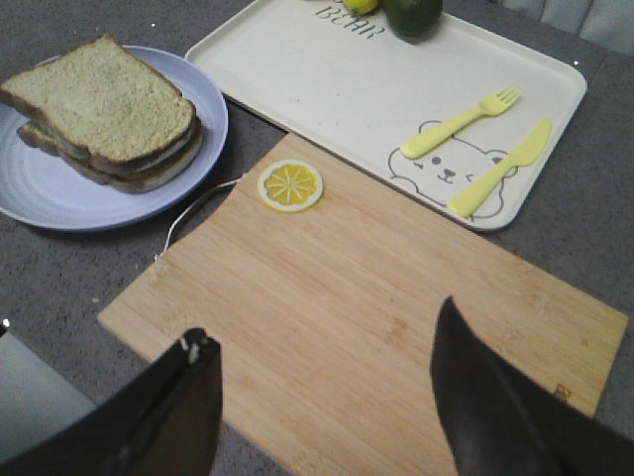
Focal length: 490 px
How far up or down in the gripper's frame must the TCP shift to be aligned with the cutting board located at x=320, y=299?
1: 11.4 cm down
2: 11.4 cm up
1: 11.4 cm down
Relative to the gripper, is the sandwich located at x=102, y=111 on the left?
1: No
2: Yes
2: Yes
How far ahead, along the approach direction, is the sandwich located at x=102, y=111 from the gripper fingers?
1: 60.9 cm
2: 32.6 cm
2: 32.6 cm
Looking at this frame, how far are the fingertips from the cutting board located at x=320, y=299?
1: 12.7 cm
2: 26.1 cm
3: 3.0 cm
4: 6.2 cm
2: 26.1 cm
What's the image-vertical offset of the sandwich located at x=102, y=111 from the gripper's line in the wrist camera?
1.6 cm up.
